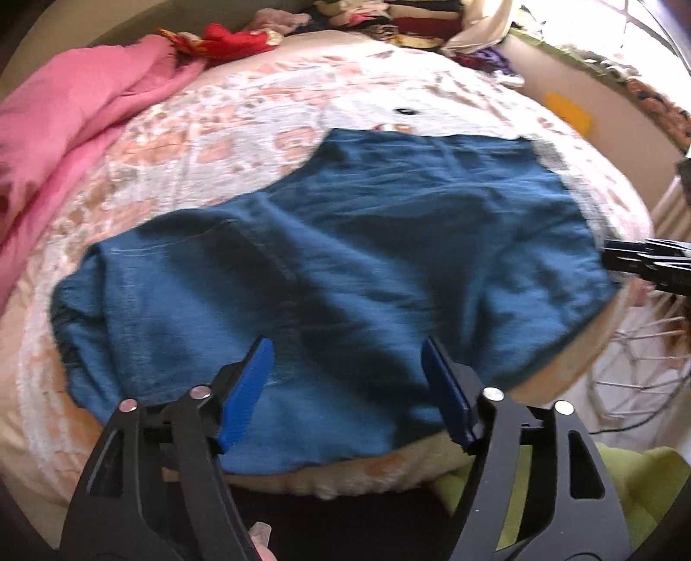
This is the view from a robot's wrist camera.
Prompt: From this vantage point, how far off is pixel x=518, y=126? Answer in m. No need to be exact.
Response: 0.29 m from the camera.

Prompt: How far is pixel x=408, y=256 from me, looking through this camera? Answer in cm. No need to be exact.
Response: 17 cm or so.

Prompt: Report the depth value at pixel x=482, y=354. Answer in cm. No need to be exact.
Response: 14 cm.

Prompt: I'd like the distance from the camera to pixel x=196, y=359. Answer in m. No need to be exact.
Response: It's about 0.12 m away.

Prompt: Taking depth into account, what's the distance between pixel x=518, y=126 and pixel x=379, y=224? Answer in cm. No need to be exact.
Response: Around 32 cm, point to point.

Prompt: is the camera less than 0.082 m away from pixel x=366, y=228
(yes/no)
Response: No.

